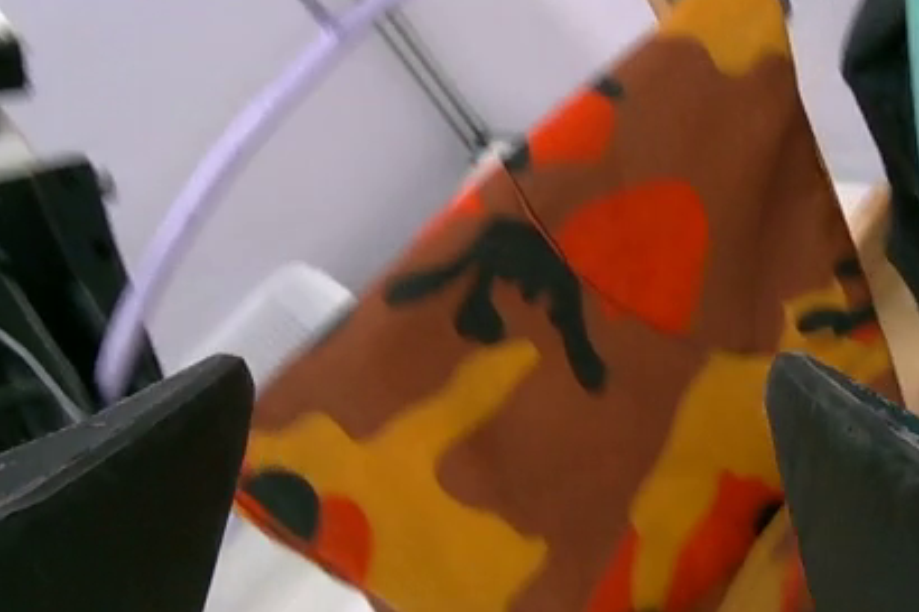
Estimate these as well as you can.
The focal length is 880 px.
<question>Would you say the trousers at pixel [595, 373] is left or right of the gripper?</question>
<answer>Hmm, right.</answer>
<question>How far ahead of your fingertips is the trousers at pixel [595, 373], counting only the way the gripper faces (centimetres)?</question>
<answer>Still 9.9 centimetres.</answer>
